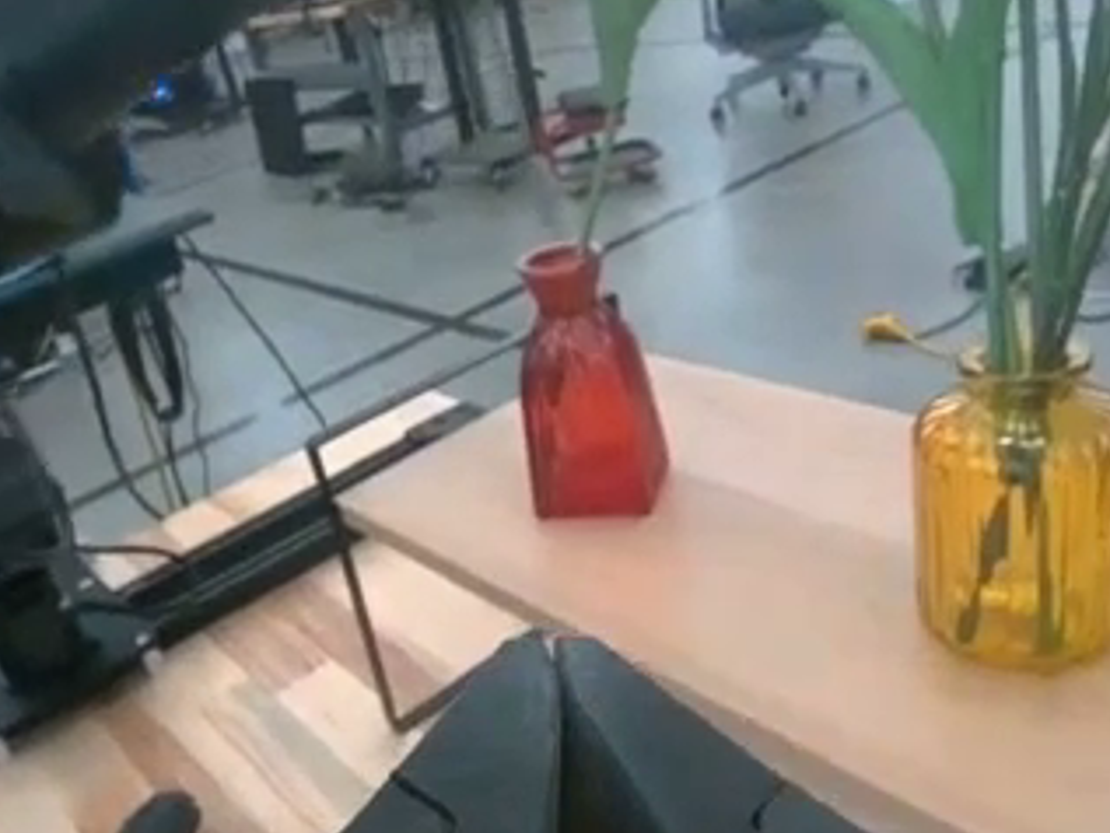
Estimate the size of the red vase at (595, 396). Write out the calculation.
True span ≈ 11.2 cm
Edges: (595, 250), (595, 516)
Span in the image = 516 − 250 = 266 px
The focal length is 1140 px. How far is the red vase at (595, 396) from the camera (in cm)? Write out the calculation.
Distance from the camera = focal length × true span ÷ span in the image = 1140 × 11.2 ÷ 266 = 48.0 cm
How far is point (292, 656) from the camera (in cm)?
71.5
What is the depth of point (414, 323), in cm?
369.4
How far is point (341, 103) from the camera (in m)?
5.372
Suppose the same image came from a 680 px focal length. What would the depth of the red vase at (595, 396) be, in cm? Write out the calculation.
Distance from the camera = focal length × true span ÷ span in the image = 680 × 11.2 ÷ 266 = 28.6 cm
